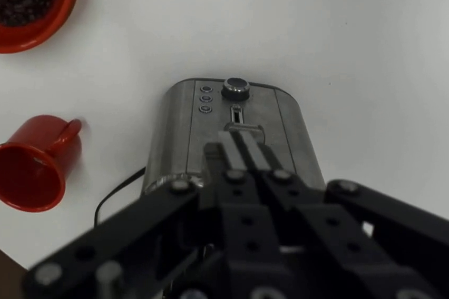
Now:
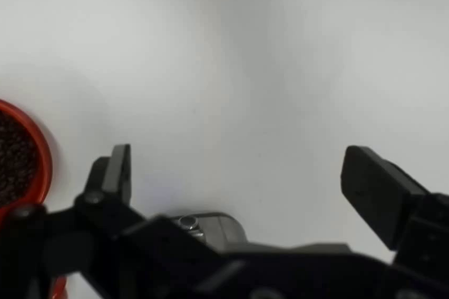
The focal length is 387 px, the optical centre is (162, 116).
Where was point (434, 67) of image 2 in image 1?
out of view
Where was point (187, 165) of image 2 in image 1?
[250, 16]
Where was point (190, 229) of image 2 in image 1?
[238, 92]
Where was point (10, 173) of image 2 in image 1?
out of view
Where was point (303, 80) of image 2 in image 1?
out of view
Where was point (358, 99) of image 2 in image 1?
out of view
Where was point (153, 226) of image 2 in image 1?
on the gripper
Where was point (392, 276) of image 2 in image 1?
on the gripper
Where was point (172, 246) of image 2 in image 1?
on the gripper
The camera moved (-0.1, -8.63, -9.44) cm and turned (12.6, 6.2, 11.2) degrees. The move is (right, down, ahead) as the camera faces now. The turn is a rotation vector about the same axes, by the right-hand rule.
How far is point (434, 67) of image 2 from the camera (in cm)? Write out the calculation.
Match in image 1: out of view, so can't triangulate
Depth by eye ≈ 47.3 cm
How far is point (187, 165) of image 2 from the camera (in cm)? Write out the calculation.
Match in image 1: (250, 16)
Lens distortion: small
With the camera's turn undone = (250, 16) rotated by (-12.6, -6.2, -11.2) degrees = (193, 93)
Shift in y = 93 - 165 = -72 px
Pixels from centre = 93 - 116 = -23 px
Depth = (focal length * move down - pixels from centre * move ahead) / shift = (387 * (-8.63) - (-23) * (-9.44)) / (-72) = (-3339.81 - 217.12) / (-72) = -3556.93 / (-72) = 49.4 cm
